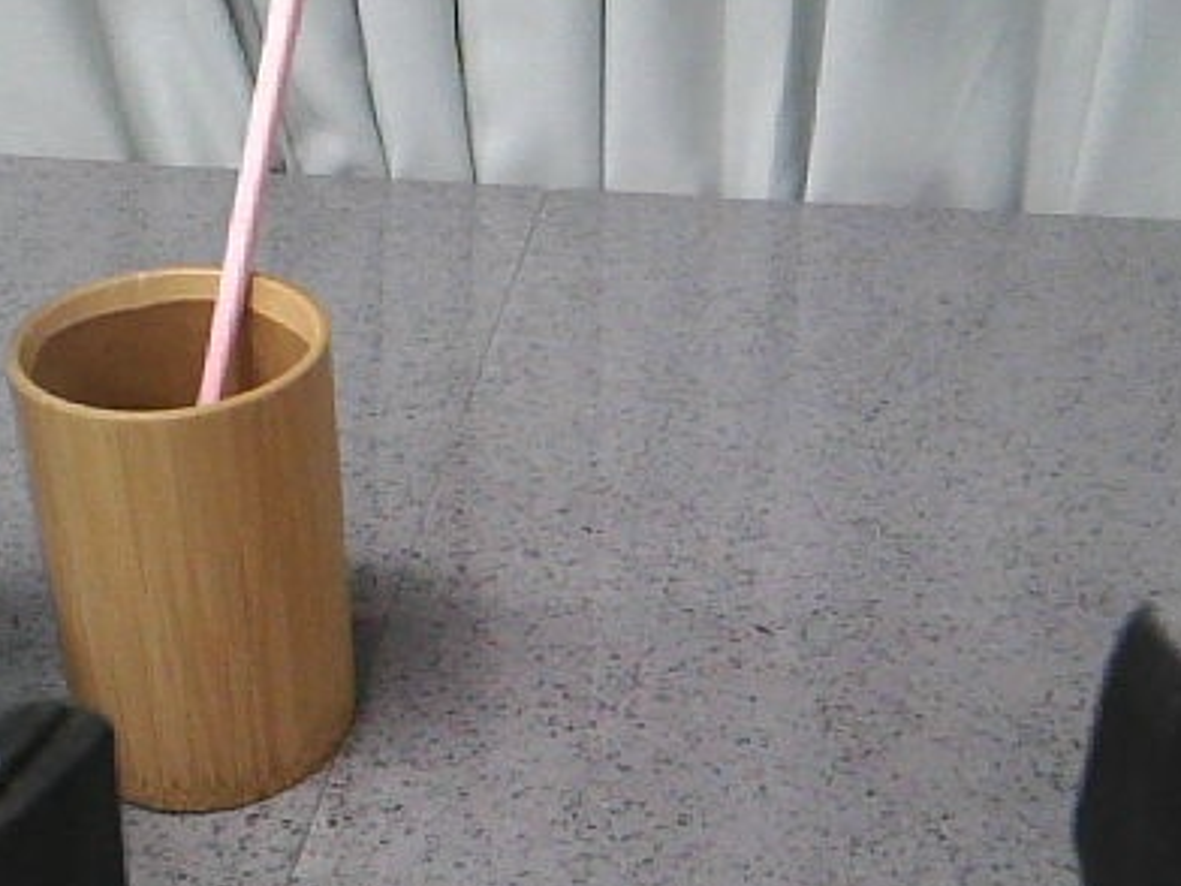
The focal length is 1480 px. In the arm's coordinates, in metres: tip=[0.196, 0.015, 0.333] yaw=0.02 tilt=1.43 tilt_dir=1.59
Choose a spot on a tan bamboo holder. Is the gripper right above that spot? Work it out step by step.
Tan bamboo holder: pixel (188, 531)
Where the gripper would land: below the picture
Gap right in the picture ≈ -0.101 m
Gap up in the picture ≈ 0.219 m
Picture right, in the arm's axes = (cos(yaw), sin(yaw)) = (cos(0.02), sin(0.02)) = (1.000, 0.020)
Picture up, in the arm's axes = (-sin(yaw), cos(yaw)) = (-0.020, 1.000)
Move = gap right × picture right + gap up × picture up = -0.101 × (1.000, 0.020) + 0.219 × (-0.020, 1.000) = (-0.105, 0.217) m
New position = tip + move = (0.196, 0.015) + (-0.105, 0.217) = (0.091, 0.232) m
Distance to move = √((-0.105)² + 0.217²) = 0.241 m
Lined up (within 0.02 m)? 0.241 ≥ 0.02, so no
